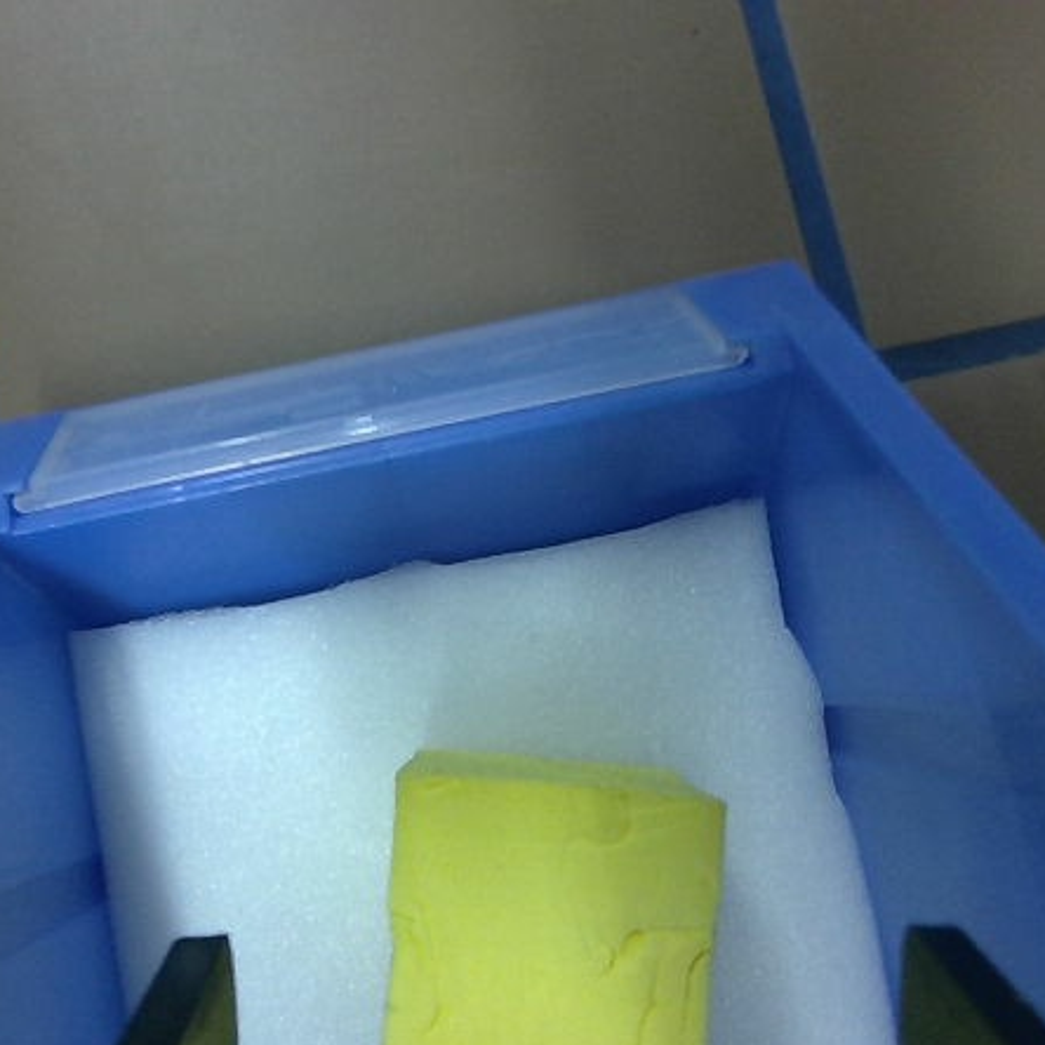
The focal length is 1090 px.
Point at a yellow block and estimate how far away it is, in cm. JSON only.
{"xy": [544, 954], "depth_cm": 19.1}
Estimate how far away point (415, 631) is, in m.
0.259
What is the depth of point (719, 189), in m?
0.294
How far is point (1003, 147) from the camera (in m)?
0.293
